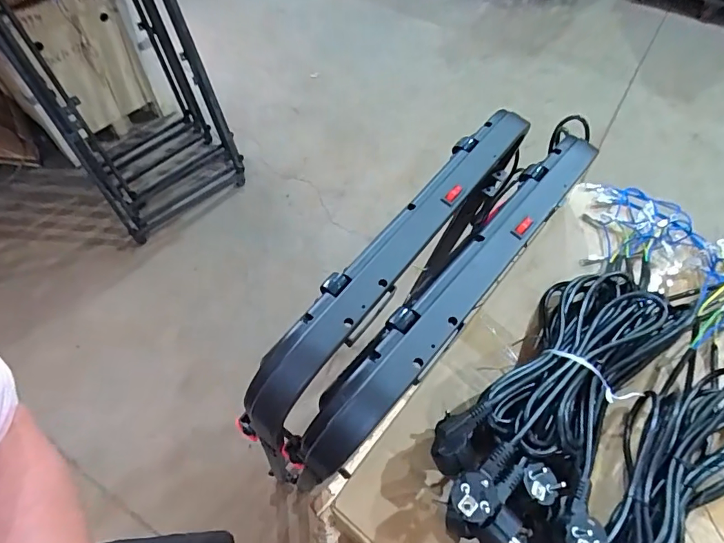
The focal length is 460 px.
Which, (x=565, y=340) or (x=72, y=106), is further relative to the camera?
(x=72, y=106)

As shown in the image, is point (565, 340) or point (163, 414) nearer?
point (565, 340)

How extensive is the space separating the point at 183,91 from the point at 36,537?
6.439ft

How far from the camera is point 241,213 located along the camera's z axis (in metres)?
1.837

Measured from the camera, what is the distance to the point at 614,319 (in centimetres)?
50.1

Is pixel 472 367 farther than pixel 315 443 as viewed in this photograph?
Yes

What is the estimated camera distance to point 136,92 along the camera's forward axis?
6.551 feet

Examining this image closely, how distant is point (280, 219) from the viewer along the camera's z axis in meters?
1.852

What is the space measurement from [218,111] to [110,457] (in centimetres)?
124.0

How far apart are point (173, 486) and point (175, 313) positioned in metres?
0.561

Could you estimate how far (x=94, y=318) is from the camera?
1575 millimetres

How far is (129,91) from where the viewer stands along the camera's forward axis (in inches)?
78.41

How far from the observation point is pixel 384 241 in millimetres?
443

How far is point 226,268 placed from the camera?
65.35 inches

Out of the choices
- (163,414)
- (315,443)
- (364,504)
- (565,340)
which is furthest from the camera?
(163,414)

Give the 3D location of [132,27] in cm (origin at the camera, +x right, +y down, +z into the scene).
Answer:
(-93.4, -99.0, 185.8)

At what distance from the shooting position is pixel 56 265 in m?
1.731

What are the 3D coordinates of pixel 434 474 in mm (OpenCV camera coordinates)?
(72, 202, 455)

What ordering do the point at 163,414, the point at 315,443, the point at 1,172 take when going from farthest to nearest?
the point at 1,172
the point at 163,414
the point at 315,443

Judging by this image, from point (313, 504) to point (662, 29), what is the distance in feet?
8.930

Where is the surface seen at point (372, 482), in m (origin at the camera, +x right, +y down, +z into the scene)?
(0.010, 0.205, 0.443)

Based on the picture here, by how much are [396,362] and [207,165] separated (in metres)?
1.784

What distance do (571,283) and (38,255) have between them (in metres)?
1.903
